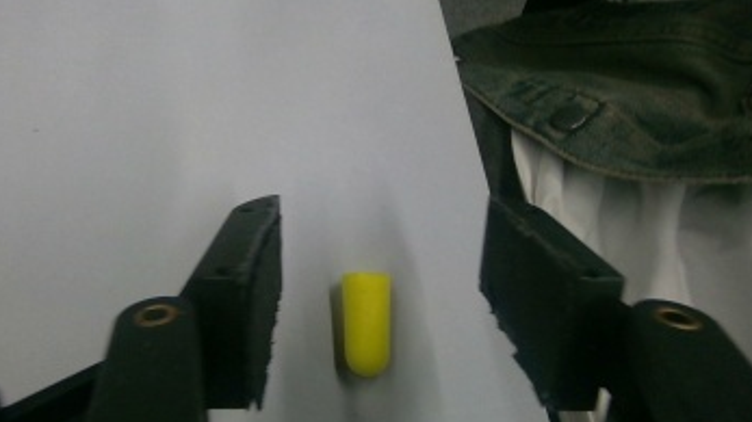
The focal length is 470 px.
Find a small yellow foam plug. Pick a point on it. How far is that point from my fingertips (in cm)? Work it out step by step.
Where the fingertips would meet: pixel (382, 234), depth ≈ 11.4 cm
Small yellow foam plug: pixel (367, 323), depth ≈ 11.7 cm
Forward = object depth - fingertip depth = 11.7 - 11.4 = 0.3 cm
Right of the fingertips ≈ -0.3 cm
Down from the fingertips ≈ 2.2 cm
Distance = √(forward² + right² + down²) = √(0.3² + (-0.3)² + 2.2²) = 2.2 cm
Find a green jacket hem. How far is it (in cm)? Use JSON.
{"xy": [642, 83], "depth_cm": 29.1}
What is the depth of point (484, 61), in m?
0.398
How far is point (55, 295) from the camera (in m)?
0.117
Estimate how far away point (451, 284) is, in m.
0.136
